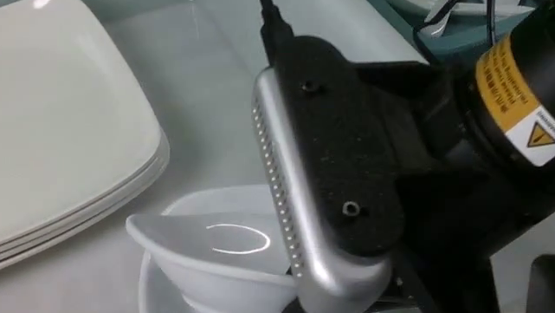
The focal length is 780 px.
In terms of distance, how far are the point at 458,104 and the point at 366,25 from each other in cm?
20.4

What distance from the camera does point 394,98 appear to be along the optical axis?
0.286 metres

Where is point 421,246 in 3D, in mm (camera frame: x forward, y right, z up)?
(281, 51, -32)

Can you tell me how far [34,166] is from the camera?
21.41 inches

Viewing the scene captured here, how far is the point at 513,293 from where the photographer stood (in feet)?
1.611

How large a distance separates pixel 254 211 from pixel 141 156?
0.099 m

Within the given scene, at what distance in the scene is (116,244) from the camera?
1.760ft

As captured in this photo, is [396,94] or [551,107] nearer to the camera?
[551,107]

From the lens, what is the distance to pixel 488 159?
265mm

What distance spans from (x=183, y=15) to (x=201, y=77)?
90mm

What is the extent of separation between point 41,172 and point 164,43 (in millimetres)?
192

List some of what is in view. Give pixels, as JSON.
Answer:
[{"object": "dish", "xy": [210, 263]}]

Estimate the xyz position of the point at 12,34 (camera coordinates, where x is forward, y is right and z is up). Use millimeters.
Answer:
(626, -211, 98)

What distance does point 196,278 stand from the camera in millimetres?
384

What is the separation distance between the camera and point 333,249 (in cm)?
23.2

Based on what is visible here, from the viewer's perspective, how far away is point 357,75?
278 millimetres

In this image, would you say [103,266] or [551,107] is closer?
[551,107]

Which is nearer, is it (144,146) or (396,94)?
(396,94)
